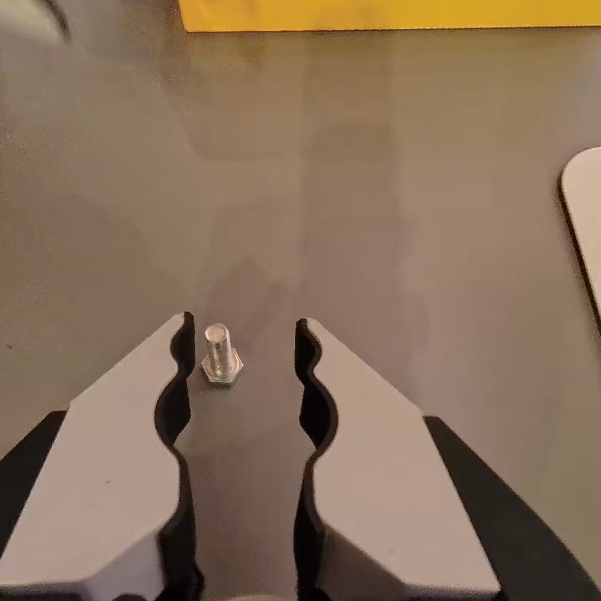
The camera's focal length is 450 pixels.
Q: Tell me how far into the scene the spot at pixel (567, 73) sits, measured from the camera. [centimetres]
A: Roughly 31.5 cm.
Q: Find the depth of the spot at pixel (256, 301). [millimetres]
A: Roughly 221 mm.
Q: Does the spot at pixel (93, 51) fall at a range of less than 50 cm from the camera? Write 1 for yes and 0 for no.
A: 1
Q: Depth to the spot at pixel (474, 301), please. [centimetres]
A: Roughly 23.1 cm.
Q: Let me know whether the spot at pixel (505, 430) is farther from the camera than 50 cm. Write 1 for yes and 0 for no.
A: 0
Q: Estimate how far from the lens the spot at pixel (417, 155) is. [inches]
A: Roughly 10.8 in.
